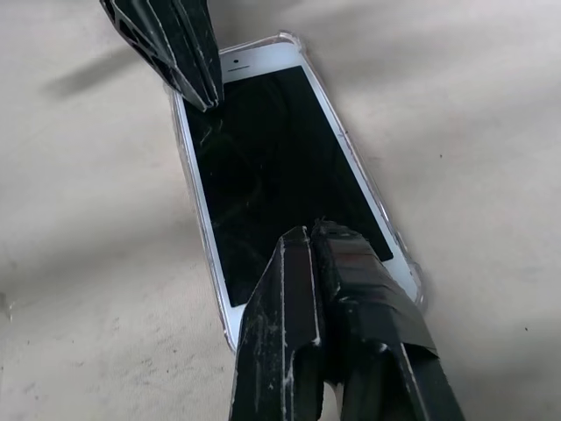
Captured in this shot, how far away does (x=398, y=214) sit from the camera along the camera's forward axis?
10.8cm

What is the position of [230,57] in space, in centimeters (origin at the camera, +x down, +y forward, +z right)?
(-6.0, 13.6, -1.8)

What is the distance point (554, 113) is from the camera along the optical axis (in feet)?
0.386

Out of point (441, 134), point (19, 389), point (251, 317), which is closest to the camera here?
point (251, 317)

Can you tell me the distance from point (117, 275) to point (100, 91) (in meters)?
0.075

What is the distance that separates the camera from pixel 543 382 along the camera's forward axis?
0.284 ft

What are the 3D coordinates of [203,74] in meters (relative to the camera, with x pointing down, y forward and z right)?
(-0.044, 0.111, -0.023)

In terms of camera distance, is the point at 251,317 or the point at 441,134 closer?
the point at 251,317

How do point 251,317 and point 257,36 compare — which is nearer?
point 251,317

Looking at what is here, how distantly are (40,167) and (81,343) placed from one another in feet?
0.215

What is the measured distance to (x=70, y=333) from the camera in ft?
0.333

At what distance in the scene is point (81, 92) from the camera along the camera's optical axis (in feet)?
0.441

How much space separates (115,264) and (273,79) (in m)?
0.086

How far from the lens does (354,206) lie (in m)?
0.110

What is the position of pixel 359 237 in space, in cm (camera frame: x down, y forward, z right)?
(0.7, 8.7, 2.1)

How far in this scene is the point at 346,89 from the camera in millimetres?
128

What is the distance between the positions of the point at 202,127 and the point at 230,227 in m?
0.040

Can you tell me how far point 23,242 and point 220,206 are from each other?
67mm

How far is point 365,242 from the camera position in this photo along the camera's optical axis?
0.085m

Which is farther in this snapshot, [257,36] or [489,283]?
[257,36]

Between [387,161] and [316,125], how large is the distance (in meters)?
0.028

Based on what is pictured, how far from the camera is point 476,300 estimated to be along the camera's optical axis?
0.097 meters

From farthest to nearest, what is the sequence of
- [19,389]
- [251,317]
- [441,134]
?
[441,134] > [19,389] > [251,317]
